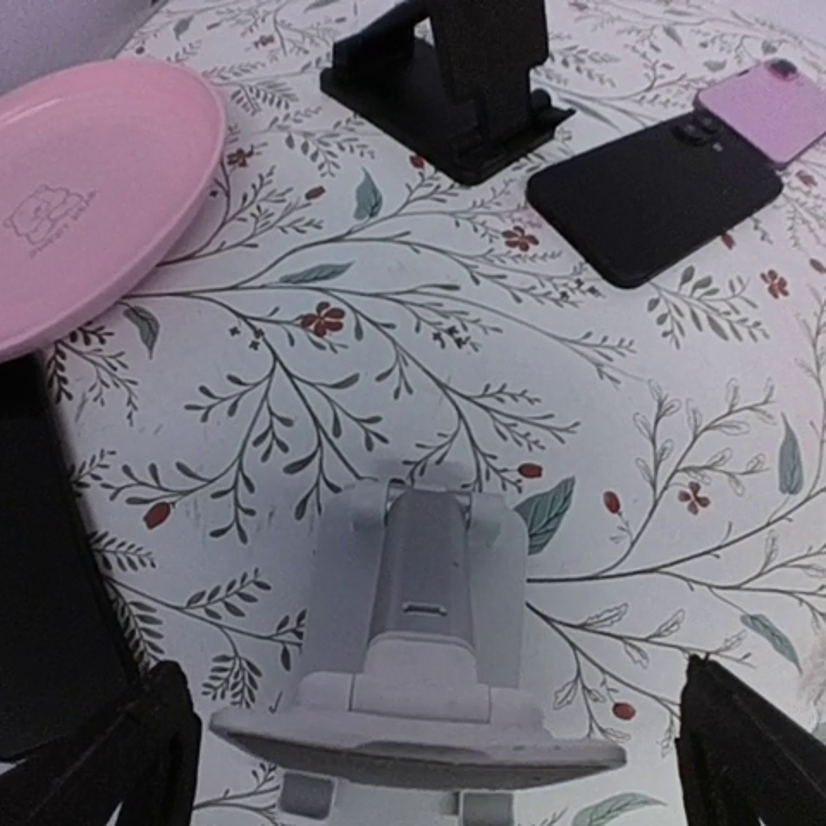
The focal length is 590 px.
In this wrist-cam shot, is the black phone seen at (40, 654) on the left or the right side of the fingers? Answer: Left.
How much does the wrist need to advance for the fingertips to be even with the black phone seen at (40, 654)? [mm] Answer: Approx. 38mm.
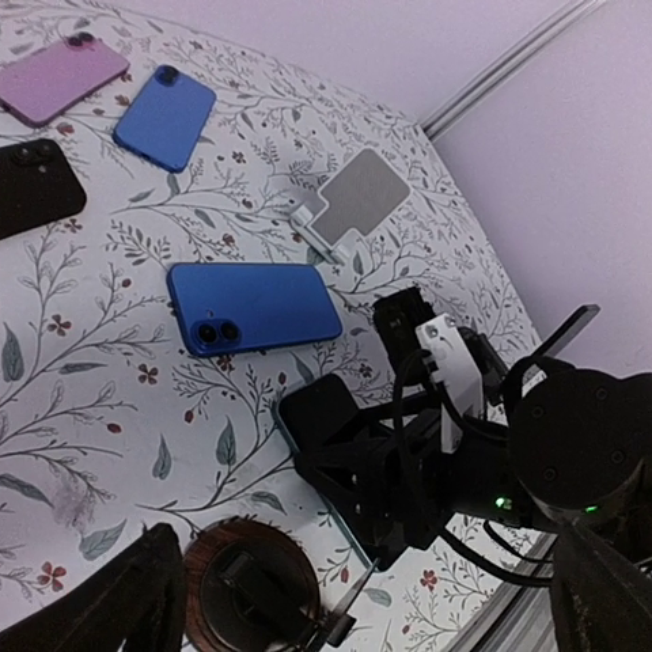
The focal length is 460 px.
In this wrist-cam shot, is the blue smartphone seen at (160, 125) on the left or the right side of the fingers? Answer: Left.
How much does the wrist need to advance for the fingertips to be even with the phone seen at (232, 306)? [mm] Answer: Approx. 233mm.
